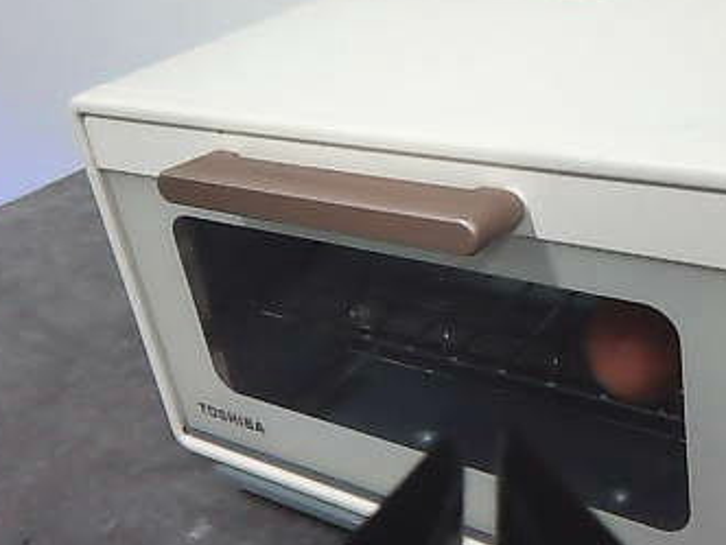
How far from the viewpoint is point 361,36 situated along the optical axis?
428 millimetres

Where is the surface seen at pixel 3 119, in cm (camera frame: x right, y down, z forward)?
(-37.8, -16.4, 109.3)

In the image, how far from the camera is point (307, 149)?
34.1 cm

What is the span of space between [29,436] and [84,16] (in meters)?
0.516

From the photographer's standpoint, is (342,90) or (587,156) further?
(342,90)

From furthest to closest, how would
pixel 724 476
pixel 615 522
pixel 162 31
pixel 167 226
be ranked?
pixel 162 31 → pixel 167 226 → pixel 615 522 → pixel 724 476

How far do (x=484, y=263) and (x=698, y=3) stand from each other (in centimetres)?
16.7

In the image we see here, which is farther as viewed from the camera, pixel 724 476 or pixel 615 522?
pixel 615 522

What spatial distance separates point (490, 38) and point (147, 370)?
0.327 metres

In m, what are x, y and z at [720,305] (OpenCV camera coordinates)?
(0.099, 0.009, 0.267)

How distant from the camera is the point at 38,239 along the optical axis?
83.6 centimetres

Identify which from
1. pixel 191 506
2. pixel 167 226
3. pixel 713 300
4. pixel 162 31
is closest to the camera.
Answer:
pixel 713 300

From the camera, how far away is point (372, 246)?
0.345m

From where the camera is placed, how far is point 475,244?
0.906 ft

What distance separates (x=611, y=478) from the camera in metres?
0.332

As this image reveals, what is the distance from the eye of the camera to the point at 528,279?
1.003 ft

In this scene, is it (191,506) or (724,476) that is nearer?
(724,476)

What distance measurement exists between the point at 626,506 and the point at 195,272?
0.202m

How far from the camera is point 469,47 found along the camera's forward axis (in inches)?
15.25

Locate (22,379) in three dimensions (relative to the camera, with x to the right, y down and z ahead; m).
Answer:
(-0.206, 0.065, 0.639)

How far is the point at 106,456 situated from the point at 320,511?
0.156m

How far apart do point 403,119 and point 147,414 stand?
31.3cm

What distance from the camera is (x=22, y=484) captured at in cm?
54.0
